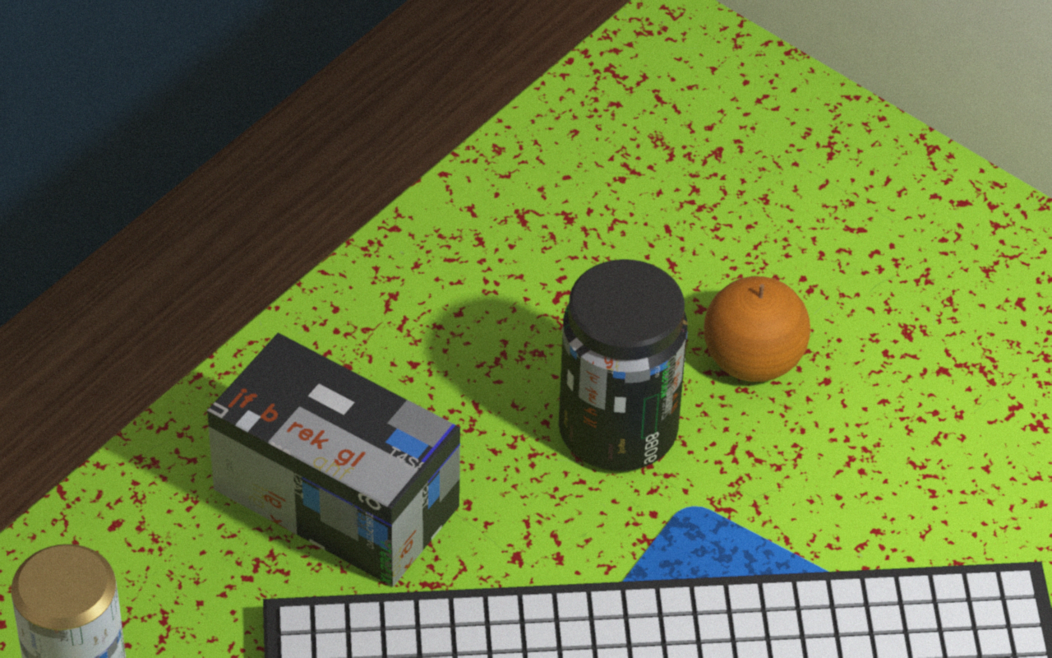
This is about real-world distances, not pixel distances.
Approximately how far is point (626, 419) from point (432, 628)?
0.164 metres

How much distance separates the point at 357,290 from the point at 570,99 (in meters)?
0.206

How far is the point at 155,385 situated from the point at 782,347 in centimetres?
105.8

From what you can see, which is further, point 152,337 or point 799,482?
point 152,337

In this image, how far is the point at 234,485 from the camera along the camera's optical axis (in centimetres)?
187.1

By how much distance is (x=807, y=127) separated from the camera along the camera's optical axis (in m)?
2.080

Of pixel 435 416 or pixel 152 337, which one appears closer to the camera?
pixel 435 416

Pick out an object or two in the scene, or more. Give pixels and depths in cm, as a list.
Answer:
- jar [622,365]: 182.6 cm

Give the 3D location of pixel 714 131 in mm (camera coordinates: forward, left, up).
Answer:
(2076, -118, 124)

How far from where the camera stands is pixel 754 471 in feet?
6.248

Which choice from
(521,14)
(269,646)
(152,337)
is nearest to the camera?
(269,646)

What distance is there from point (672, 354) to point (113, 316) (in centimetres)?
116.1

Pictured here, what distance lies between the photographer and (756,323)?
1906mm

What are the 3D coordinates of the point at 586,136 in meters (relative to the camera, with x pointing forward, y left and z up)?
(2.071, -0.038, 0.120)

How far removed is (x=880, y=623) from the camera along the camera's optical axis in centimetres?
181.5

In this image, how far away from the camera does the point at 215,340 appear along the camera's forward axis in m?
2.892

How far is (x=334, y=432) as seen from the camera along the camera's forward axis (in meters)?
1.822

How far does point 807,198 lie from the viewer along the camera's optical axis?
2041 mm
